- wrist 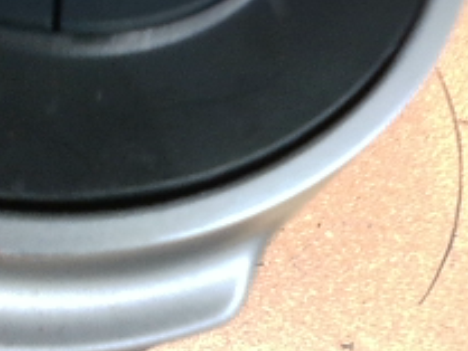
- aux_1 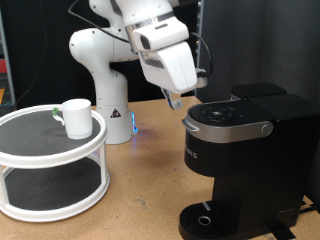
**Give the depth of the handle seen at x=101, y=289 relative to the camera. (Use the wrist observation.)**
8.8 centimeters

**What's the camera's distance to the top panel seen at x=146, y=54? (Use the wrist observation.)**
8.7 centimeters

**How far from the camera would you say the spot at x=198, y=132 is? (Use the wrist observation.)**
8.6 centimeters

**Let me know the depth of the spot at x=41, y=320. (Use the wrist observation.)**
8.9 centimeters

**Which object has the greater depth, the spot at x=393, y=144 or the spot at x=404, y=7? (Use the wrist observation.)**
the spot at x=393, y=144

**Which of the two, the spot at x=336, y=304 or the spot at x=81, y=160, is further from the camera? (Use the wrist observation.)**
the spot at x=336, y=304

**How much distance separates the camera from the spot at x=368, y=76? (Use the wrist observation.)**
9.4 centimeters

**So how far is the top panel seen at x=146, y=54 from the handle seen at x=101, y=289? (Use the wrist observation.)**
3.0 centimeters

